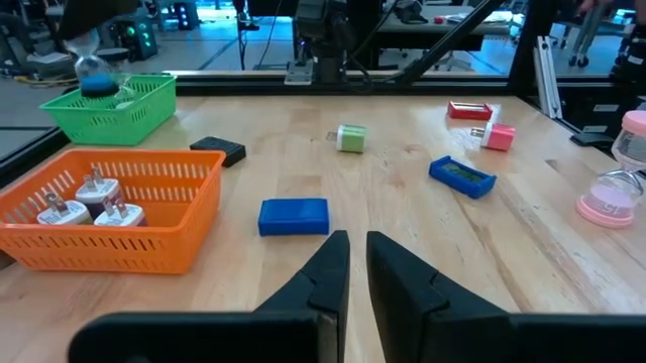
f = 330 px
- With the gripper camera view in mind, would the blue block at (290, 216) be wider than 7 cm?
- No
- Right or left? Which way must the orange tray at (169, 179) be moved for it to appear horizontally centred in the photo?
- Right
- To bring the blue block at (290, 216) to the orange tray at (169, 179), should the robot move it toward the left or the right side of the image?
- Left
